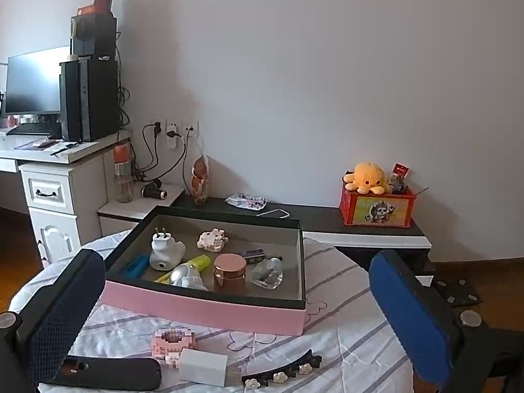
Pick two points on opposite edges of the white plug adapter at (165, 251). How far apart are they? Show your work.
Real span ≈ 5.2 cm
Opposite edges: (151, 250), (184, 254)
Apparent span = √((184 − 151)² + (254 − 250)²) = 33 px
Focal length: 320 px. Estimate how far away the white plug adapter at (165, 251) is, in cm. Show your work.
Distance = focal length × real span ÷ apparent span = 320 × 5.2 ÷ 33 = 50.4 cm
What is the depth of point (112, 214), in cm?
129.1
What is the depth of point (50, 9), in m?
1.51
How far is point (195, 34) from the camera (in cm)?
142.2
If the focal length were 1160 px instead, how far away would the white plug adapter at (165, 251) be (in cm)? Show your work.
Distance = focal length × real span ÷ apparent span = 1160 × 5.2 ÷ 33 = 182.8 cm
